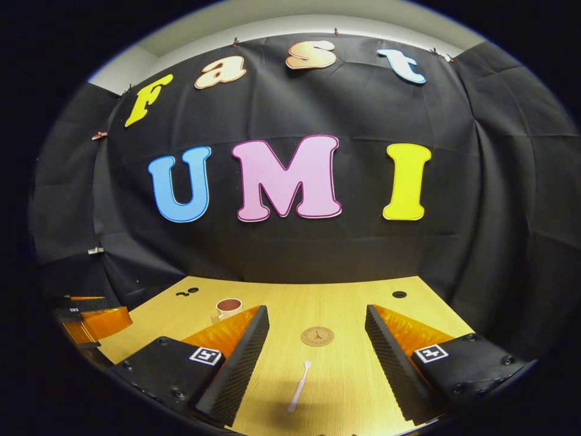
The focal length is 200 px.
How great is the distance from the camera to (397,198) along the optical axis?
1.973 feet

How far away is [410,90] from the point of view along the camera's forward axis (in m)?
0.494

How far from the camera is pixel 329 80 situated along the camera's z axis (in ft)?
1.755

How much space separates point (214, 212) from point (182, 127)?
1.403ft

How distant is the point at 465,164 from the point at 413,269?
0.545 m

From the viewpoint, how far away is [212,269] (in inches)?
31.32

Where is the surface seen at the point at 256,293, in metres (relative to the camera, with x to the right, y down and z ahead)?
(-0.133, 0.324, 0.687)

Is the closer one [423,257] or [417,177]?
[417,177]

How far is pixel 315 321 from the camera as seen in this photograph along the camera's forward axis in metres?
0.490

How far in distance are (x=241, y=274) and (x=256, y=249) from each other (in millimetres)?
158

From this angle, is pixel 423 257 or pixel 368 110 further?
pixel 423 257

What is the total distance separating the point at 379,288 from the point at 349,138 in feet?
2.028

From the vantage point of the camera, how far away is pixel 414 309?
455 millimetres

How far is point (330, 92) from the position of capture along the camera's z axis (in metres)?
0.548

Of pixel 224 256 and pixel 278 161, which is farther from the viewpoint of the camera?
pixel 224 256

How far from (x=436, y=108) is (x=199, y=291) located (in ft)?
4.217

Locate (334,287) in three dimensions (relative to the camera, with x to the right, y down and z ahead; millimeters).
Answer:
(165, 302, 689)

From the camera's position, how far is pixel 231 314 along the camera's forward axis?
425mm

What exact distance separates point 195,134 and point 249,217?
0.428 metres

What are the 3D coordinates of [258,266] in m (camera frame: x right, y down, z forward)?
(-0.129, 0.215, 0.742)

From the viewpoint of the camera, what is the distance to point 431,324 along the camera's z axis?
0.360 meters
